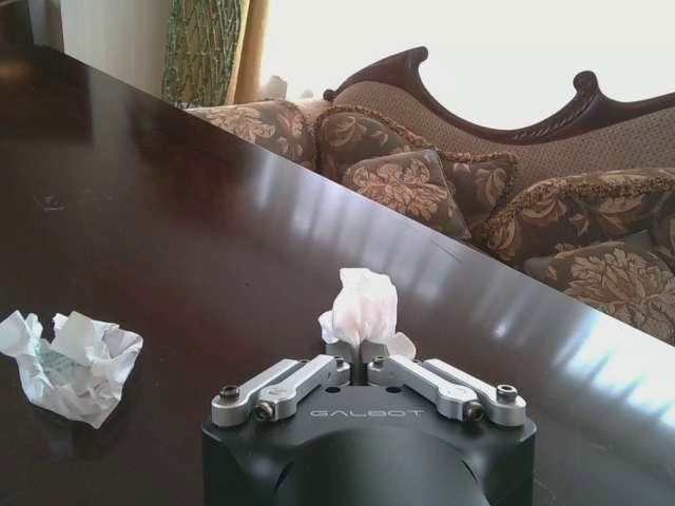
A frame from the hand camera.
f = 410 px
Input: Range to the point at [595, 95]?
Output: 4 ft
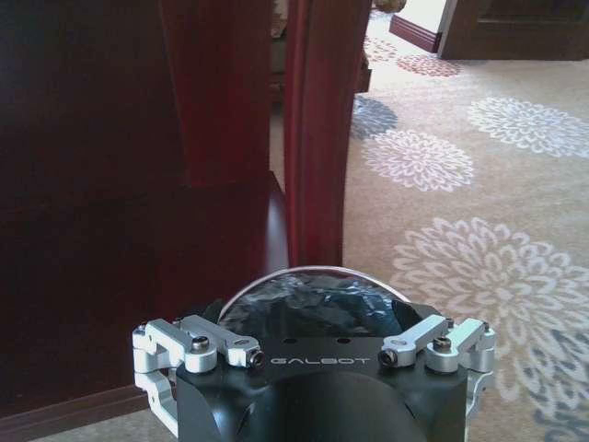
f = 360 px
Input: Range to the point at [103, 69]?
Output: 2 ft
